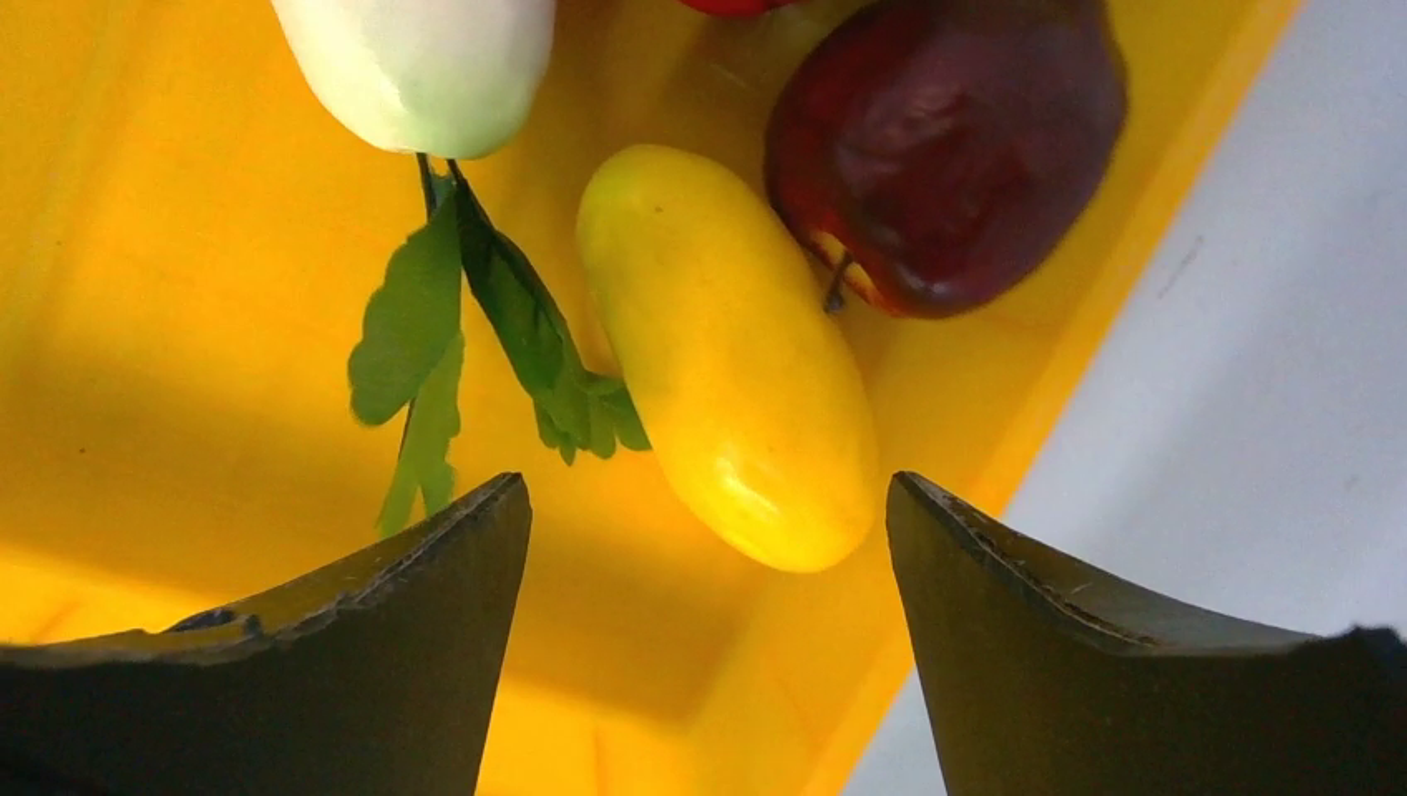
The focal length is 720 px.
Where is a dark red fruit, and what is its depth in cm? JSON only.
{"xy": [944, 128], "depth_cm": 14.6}
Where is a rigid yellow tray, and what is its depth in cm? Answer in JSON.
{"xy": [208, 219], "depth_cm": 17.2}
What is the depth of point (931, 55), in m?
0.14
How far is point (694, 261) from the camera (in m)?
0.15
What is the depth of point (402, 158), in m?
0.18
